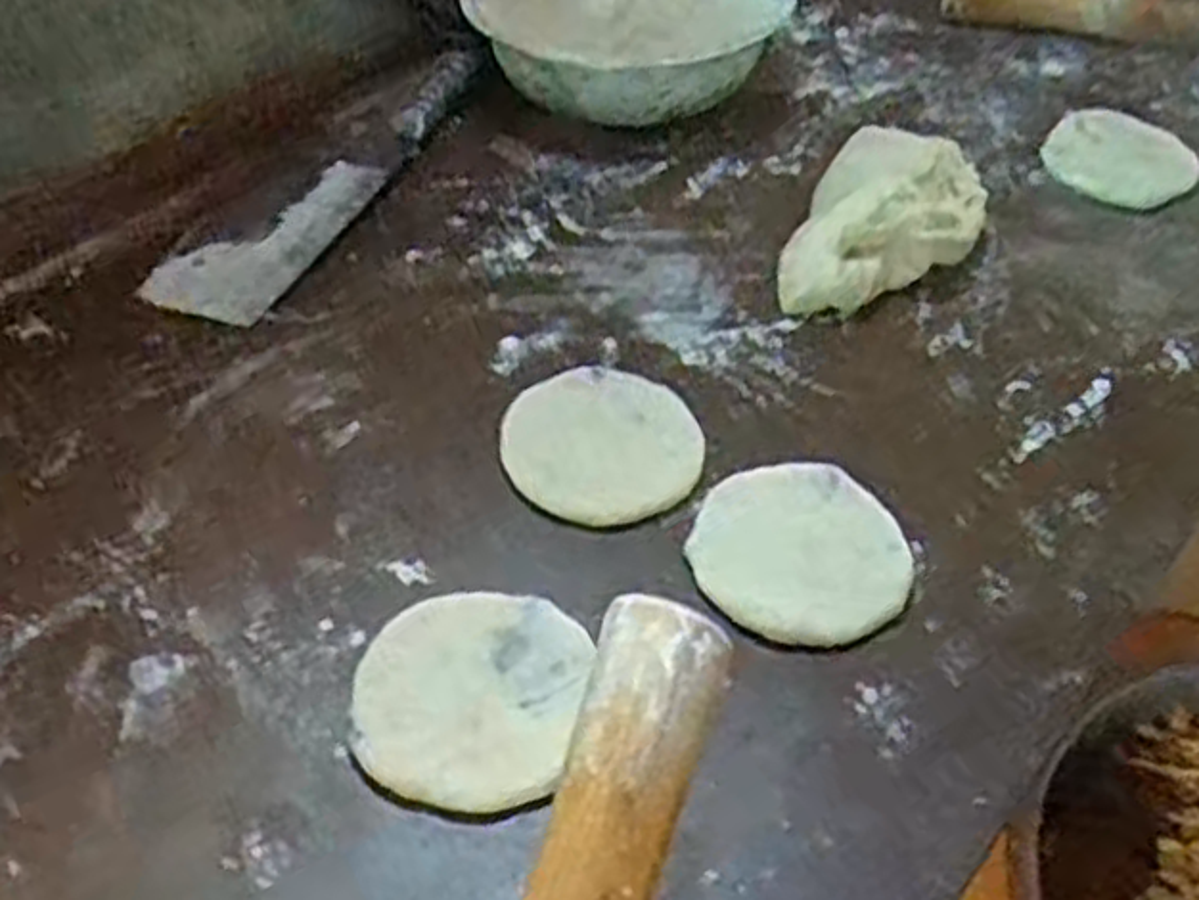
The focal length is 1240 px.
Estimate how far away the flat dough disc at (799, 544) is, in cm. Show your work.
Edge pixels: (683, 554), (913, 555)
Actual span ≈ 10.7 cm
Span in the image = √((913 - 683)² + (555 - 554)²) = 230 px
Depth = focal length × actual span / span in the image = 1240 × 10.7 / 230 = 57.7 cm
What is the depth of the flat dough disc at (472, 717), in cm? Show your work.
Edge pixels: (350, 698), (583, 698)
Actual span ≈ 9.6 cm
Span in the image = 583 - 350 = 233 px
Depth = focal length × actual span / span in the image = 1240 × 9.6 / 233 = 51.1 cm
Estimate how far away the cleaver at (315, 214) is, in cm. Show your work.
Edge pixels: (144, 302), (485, 53)
Actual span ≈ 26.3 cm
Span in the image = √((485 - 144)² + (302 - 53)²) = 422 px
Depth = focal length × actual span / span in the image = 1240 × 26.3 / 422 = 77.3 cm
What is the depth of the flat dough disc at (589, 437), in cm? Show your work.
Edge pixels: (498, 446), (706, 446)
Actual span ≈ 10.3 cm
Span in the image = 706 - 498 = 208 px
Depth = focal length × actual span / span in the image = 1240 × 10.3 / 208 = 61.4 cm
